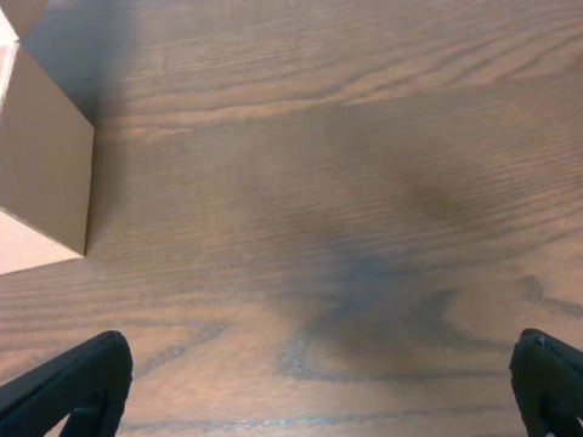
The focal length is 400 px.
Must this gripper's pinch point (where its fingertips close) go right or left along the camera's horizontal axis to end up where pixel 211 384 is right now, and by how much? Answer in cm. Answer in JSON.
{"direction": "left", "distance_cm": 5.8}

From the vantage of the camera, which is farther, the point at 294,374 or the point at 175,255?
the point at 175,255

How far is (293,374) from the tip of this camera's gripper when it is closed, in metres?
0.177

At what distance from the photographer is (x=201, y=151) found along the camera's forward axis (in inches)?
13.82

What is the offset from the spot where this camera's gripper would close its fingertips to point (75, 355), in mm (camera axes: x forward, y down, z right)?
(-15, -8, -48)

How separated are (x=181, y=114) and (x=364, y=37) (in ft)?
0.643

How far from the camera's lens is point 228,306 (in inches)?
11.22

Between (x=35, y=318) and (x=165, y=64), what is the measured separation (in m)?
0.261

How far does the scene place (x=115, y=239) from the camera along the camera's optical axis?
1.058ft

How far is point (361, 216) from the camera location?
0.990ft

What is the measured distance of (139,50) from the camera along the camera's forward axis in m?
0.423

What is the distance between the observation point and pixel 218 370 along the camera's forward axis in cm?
26.6

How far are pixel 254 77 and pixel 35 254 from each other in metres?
0.238

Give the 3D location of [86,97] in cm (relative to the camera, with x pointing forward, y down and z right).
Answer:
(40.1, -12.0, -20.2)

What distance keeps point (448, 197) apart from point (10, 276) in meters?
0.348

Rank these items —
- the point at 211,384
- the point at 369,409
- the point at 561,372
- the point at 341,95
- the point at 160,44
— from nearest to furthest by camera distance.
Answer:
the point at 561,372
the point at 369,409
the point at 211,384
the point at 341,95
the point at 160,44

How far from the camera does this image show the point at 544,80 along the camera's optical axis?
0.336m

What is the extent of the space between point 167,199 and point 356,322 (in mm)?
183

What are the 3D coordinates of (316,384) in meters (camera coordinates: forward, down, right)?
(0.253, 0.107, 0.016)

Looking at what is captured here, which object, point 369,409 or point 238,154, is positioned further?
point 238,154

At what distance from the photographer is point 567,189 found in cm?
28.7

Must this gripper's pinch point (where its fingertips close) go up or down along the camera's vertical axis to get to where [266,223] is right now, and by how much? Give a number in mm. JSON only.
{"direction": "up", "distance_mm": 30}

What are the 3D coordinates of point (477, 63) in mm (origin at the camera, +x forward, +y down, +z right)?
(354, -145, 174)

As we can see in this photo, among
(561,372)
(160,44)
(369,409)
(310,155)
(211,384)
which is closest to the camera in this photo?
(561,372)

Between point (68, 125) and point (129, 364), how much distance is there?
0.301 metres

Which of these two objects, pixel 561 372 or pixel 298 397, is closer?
pixel 561 372

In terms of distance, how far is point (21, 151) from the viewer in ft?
0.896
